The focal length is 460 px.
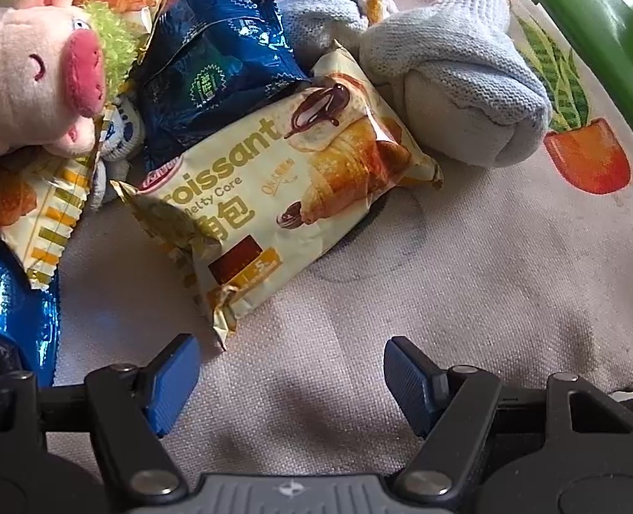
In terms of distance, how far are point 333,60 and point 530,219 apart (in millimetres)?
116

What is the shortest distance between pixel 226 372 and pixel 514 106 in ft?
0.51

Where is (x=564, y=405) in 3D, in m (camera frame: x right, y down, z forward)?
(0.046, 0.028, 0.075)

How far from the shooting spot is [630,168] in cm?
21.5

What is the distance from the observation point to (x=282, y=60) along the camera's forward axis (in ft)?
0.56

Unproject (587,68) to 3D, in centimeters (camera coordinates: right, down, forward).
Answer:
(17.5, -11.7, 24.3)

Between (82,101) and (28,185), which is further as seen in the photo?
(28,185)

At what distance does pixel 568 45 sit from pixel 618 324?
0.18 metres

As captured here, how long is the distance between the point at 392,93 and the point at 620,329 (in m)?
0.15

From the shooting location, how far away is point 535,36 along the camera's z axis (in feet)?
0.82

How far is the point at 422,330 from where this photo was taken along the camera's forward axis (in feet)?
0.62

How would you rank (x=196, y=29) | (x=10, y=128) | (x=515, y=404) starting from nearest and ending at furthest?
(x=515, y=404)
(x=10, y=128)
(x=196, y=29)

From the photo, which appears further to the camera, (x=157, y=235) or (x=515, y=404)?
(x=157, y=235)

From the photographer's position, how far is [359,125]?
169 mm

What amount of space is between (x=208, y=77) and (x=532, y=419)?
0.17m

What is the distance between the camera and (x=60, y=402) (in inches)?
3.23

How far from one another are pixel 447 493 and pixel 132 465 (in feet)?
0.15

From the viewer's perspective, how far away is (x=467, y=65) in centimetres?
17.0

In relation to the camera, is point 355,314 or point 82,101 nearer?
point 82,101

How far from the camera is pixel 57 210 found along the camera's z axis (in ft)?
0.54

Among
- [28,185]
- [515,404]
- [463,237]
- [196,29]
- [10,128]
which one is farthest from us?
[463,237]

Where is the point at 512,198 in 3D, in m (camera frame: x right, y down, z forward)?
(0.095, -0.028, 0.210)

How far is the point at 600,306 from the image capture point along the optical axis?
0.607 ft
